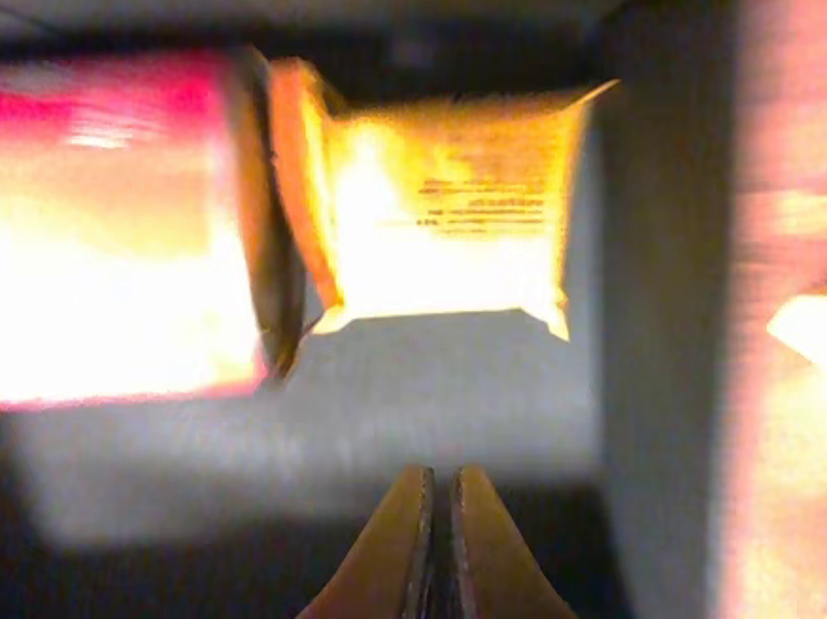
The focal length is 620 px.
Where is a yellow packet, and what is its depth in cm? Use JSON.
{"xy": [427, 184], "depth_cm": 14.0}
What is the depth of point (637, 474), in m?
0.152
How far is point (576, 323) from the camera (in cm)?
17.9
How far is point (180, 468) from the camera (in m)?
0.184
